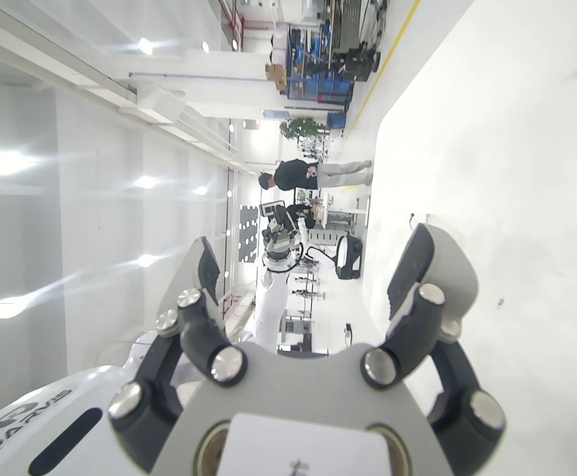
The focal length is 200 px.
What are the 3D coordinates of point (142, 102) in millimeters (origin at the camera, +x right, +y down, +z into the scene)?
(-3427, -2523, 4199)

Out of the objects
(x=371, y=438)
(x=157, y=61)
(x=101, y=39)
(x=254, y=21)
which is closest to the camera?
(x=371, y=438)

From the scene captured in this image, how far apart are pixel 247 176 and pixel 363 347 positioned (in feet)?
23.943

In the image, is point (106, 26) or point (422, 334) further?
point (106, 26)

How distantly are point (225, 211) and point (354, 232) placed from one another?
496.9 cm

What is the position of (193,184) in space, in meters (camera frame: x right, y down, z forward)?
(-3.206, -1.088, 5.696)

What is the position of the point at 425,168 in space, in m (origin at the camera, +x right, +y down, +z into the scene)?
(0.214, -0.098, 0.359)

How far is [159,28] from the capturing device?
165.19 inches

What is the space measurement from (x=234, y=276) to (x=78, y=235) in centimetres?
406.8

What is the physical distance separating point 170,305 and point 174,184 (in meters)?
6.170

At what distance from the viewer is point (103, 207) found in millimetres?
3797

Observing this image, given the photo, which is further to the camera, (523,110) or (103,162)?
(103,162)

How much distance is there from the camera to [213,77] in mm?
4513

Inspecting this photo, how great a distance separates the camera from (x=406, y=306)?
73 millimetres

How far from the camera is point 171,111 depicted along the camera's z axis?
4470 mm

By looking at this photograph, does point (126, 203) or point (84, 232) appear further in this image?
point (126, 203)

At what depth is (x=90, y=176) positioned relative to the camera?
3634mm

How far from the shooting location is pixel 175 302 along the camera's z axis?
0.082 m

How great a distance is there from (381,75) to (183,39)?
4800 mm

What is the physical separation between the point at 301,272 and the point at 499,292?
230.47 inches

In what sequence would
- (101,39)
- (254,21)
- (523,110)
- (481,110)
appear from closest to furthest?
(523,110) → (481,110) → (101,39) → (254,21)

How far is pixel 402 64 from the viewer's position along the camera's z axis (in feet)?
7.098

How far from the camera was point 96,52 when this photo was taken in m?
3.501
